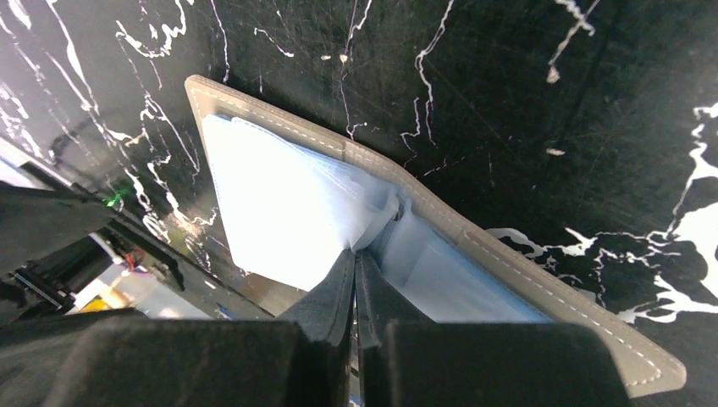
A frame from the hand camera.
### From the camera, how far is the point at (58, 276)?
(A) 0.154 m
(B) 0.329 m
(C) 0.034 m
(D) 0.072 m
B

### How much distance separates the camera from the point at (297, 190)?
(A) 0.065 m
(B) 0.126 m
B

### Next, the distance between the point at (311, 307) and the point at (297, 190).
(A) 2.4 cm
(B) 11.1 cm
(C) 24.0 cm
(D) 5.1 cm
D

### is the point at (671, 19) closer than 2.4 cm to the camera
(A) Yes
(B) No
B

